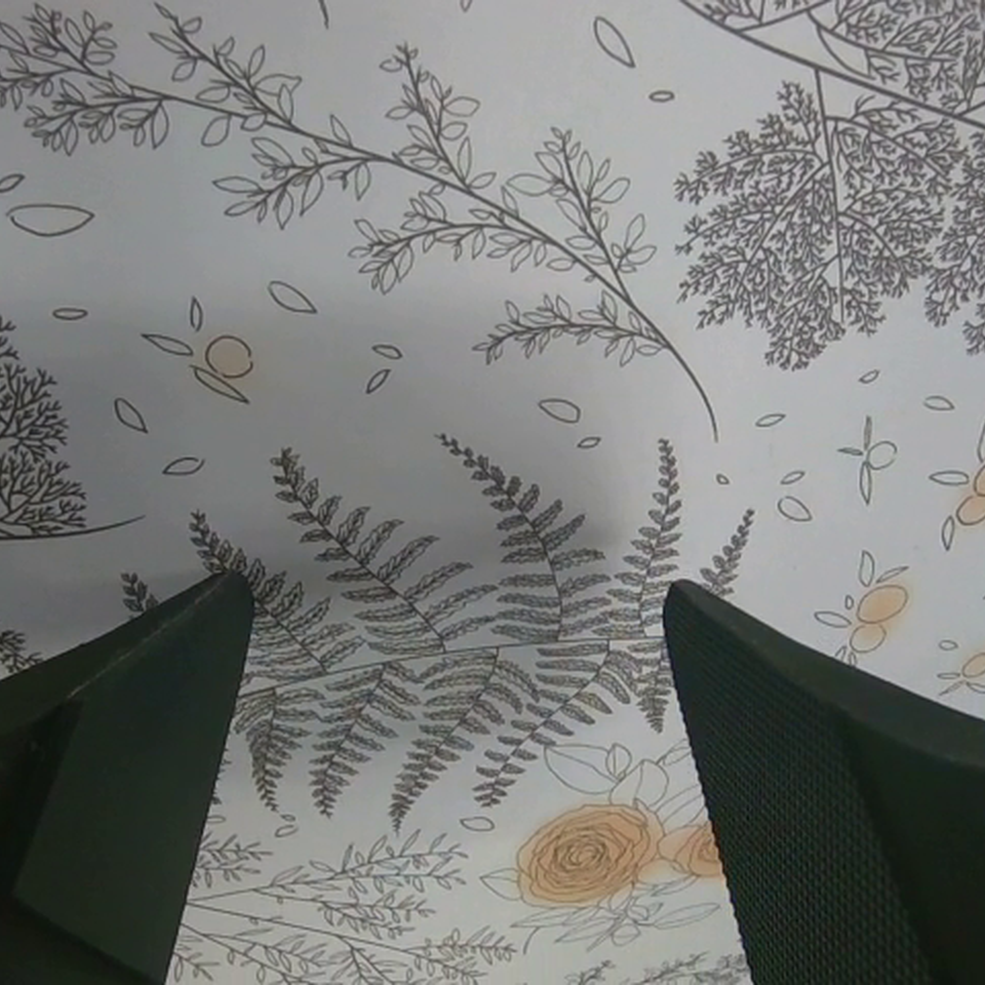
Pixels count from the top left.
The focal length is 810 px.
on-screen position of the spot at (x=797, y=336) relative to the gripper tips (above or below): above
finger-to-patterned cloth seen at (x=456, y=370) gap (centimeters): 4.2
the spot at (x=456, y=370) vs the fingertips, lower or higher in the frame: higher
